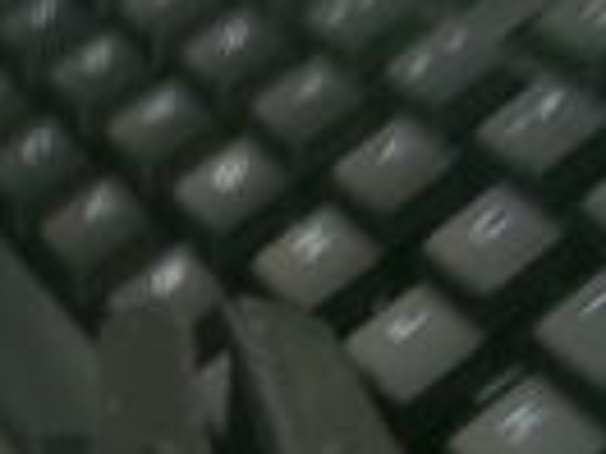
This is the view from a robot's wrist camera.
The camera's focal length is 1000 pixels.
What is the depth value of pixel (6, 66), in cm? 18.1cm
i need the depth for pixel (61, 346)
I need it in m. 0.139m
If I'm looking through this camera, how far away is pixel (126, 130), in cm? 16.1cm
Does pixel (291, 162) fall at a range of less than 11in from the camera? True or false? true
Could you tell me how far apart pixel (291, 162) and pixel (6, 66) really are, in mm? 61mm
